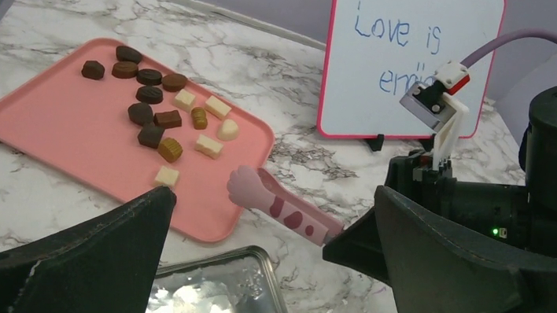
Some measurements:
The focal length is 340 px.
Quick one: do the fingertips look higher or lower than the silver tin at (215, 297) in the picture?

Higher

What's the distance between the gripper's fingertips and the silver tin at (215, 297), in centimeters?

27.2 cm

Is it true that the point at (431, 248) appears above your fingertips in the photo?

No

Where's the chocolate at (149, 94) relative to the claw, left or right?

Left

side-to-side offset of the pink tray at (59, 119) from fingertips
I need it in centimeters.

27.1 cm left

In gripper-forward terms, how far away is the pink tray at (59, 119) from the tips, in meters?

0.215 m

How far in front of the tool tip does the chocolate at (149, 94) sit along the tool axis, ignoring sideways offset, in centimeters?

28.4 cm

